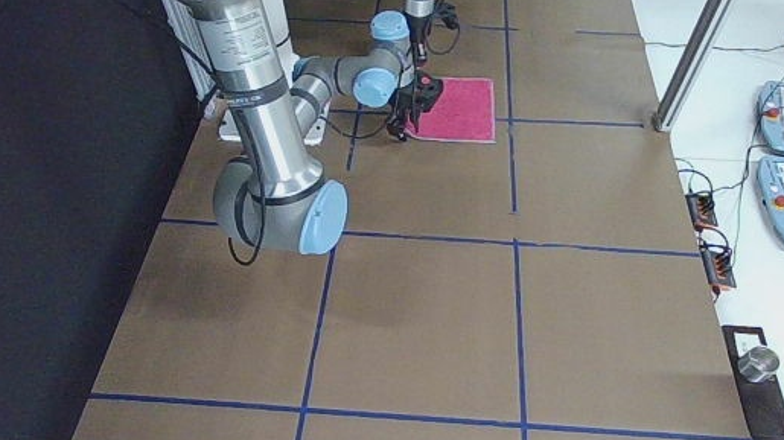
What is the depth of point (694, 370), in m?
1.065
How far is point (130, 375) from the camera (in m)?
1.061
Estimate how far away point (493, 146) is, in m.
1.409
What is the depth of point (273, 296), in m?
1.160
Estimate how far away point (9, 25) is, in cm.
85.8
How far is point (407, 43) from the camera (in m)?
1.156
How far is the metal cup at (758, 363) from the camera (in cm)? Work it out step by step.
Edge pixels: (737, 363), (778, 363)
Physical span: about 7.5 cm
Span in pixels = 778 - 737 = 41 px
Focal length: about 560 px
Depth = focal length * physical span / span in pixels = 560 * 7.5 / 41 = 102.4 cm
